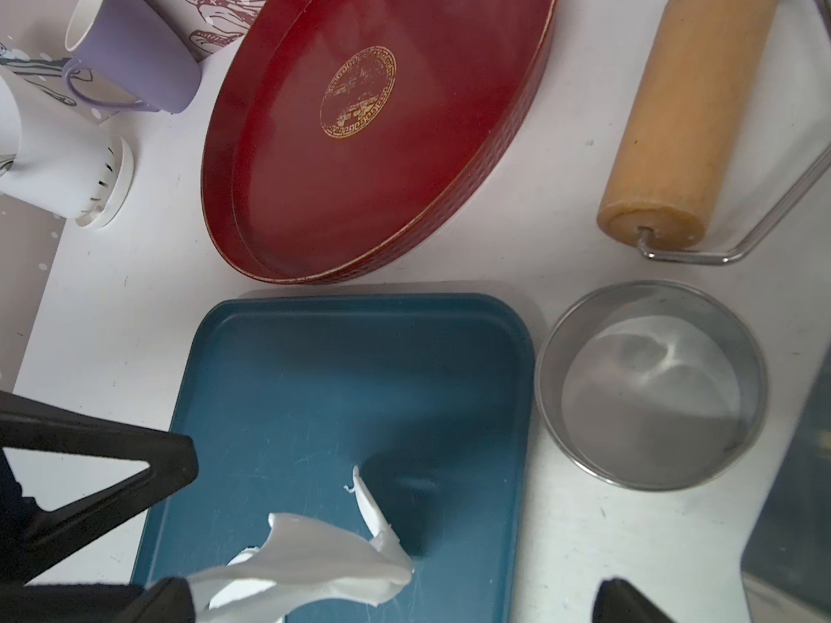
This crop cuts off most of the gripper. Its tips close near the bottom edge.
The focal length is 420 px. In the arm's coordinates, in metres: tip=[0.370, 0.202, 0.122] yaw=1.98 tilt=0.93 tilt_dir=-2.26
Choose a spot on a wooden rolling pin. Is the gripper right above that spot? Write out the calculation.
Wooden rolling pin: pixel (682, 72)
Going straight down, the gripper lands at: (519, 563)
Offset right in the image: about 0.085 m
Offset up in the image: about 0.167 m
Image right, in the arm's axes = (cos(yaw), sin(yaw)) = (cos(1.98), sin(1.98)) = (-0.398, 0.917)
Image up, in the arm's axes = (-sin(yaw), cos(yaw)) = (-0.917, -0.398)
Move = offset right * image right + offset up * image up = 0.085 * (-0.398, 0.917) + 0.167 * (-0.917, -0.398) = (-0.187, 0.011) m
Goal = tip + move = (0.370, 0.202) + (-0.187, 0.011) = (0.183, 0.213) m
Distance to move = sqrt((-0.187)^2 + 0.011^2) = 0.187 m
Lined up (within 0.02 m)? 0.187 >= 0.02, so no
